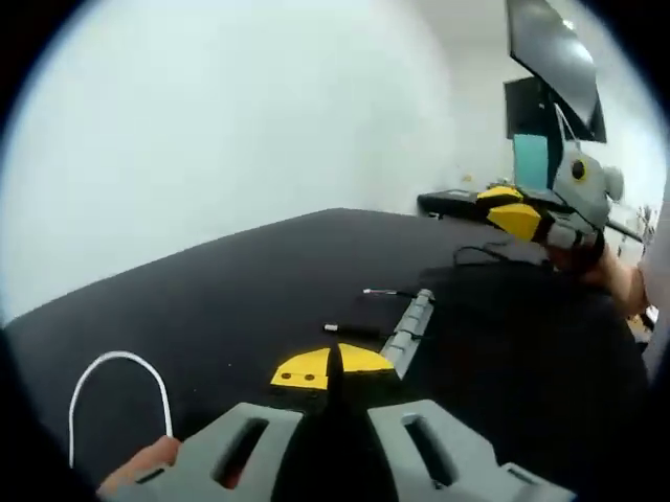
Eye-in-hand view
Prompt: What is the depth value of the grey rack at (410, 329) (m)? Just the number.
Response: 0.139

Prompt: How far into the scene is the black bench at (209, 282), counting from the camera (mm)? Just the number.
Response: 230

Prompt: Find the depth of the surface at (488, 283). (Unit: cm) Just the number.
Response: 20.5

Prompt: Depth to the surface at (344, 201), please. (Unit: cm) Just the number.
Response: 71.1

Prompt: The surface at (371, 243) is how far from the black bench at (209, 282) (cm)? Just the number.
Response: 24.4

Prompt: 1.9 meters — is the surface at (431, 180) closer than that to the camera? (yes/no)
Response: yes

